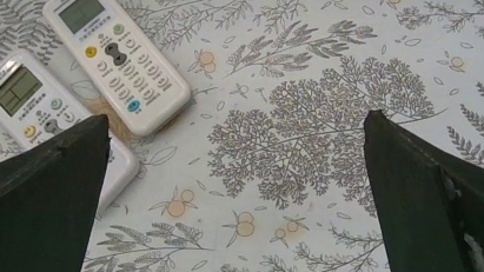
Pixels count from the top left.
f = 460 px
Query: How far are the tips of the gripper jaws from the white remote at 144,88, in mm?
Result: 176
